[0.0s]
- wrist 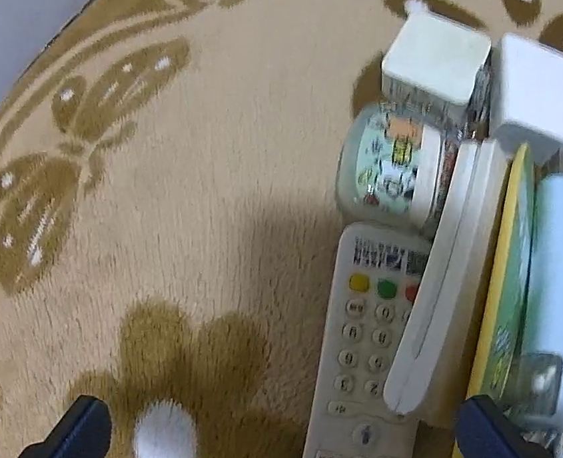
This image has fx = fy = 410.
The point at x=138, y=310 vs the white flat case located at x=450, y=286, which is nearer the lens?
the white flat case located at x=450, y=286
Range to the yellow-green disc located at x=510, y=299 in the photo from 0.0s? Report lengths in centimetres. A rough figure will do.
13 cm
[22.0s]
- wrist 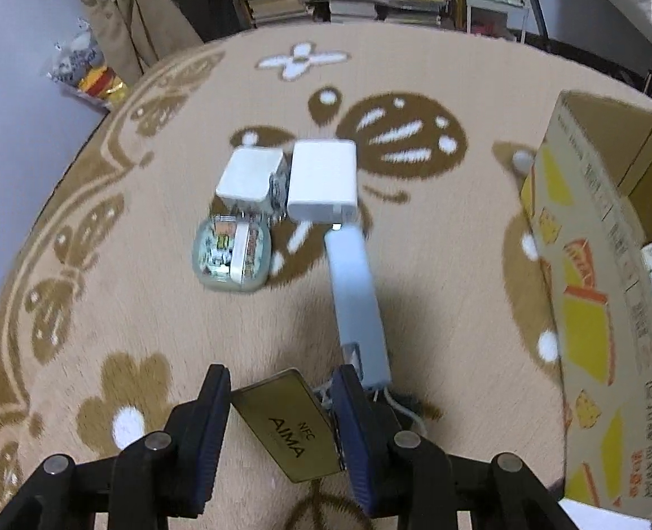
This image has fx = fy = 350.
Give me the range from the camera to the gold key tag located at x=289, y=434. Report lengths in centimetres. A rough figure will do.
12 cm
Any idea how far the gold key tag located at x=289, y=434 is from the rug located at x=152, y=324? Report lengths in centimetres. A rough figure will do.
18 cm
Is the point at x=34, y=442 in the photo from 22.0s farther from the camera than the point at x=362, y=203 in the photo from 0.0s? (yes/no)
yes
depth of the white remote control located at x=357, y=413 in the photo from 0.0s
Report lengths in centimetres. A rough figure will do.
14 cm
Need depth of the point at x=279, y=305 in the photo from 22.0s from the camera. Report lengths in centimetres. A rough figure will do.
25 cm
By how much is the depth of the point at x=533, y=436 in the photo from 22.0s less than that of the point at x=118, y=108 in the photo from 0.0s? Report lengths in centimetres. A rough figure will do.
6 cm
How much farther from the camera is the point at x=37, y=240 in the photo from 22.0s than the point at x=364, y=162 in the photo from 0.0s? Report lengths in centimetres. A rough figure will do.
18 cm
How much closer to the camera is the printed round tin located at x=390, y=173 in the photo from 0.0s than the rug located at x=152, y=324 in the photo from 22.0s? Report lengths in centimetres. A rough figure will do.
9 cm
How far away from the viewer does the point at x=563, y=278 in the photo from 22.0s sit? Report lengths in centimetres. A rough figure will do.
20 cm
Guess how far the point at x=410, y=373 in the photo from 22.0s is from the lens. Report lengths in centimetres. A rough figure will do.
22 cm
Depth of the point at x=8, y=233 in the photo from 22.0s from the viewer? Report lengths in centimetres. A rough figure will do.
79 cm
